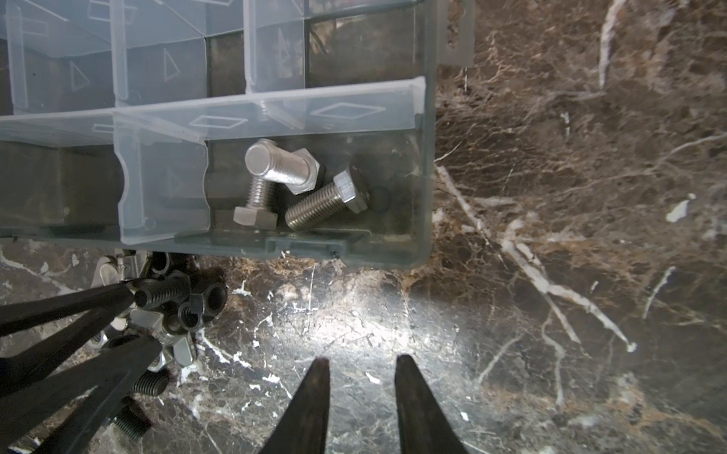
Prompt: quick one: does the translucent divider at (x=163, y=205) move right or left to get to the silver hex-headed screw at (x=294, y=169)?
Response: Right.

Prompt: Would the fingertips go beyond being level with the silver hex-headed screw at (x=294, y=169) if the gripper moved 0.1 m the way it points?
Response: Yes.

